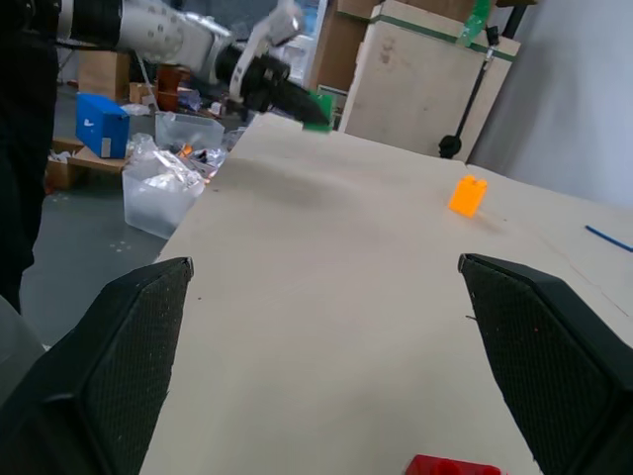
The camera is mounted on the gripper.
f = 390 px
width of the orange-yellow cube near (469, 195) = 3.2 cm
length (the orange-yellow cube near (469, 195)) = 4.6 cm
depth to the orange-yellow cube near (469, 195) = 48.1 cm
